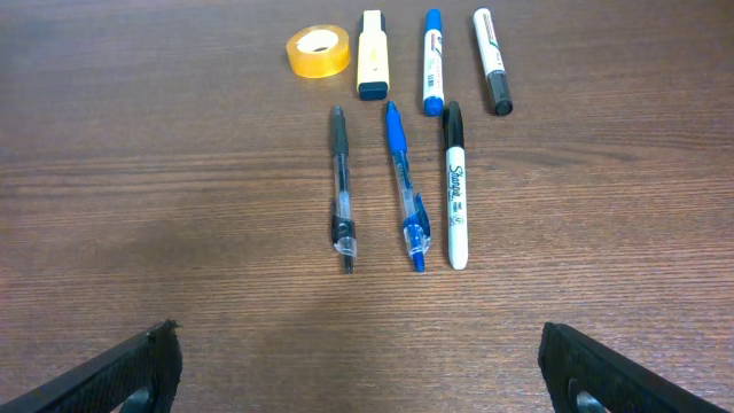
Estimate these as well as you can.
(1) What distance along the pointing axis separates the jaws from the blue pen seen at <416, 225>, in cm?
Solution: 12.6 centimeters
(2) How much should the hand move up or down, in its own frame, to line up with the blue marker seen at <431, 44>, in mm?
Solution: Up by 65 millimeters
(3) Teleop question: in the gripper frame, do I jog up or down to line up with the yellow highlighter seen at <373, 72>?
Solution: Up
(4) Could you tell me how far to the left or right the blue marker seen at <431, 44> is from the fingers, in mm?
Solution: Right by 57 millimeters
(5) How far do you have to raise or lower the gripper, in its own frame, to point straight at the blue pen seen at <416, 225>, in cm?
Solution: Down by 3.2 centimeters
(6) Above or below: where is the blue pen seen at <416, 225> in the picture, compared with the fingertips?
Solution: Above
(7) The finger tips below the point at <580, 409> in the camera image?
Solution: No
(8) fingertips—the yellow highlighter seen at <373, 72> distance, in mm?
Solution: 252 millimeters
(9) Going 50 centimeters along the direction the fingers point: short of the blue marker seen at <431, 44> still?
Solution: No
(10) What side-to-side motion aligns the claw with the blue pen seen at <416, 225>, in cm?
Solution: Right by 3.1 centimeters
